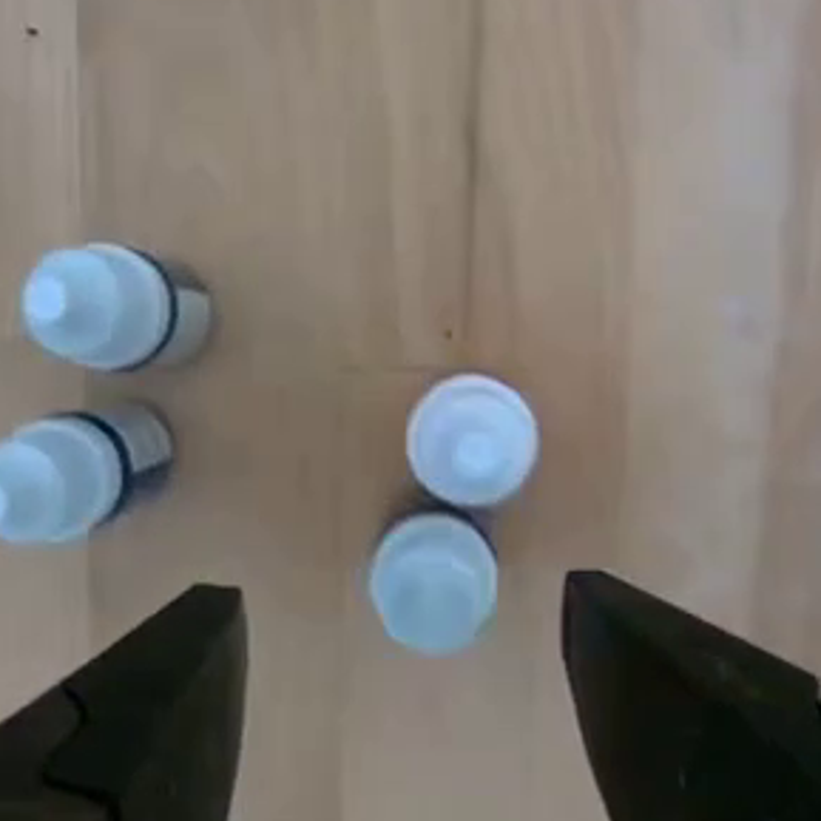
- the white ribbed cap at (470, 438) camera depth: 4.4 inches
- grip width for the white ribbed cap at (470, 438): 0.7 inches
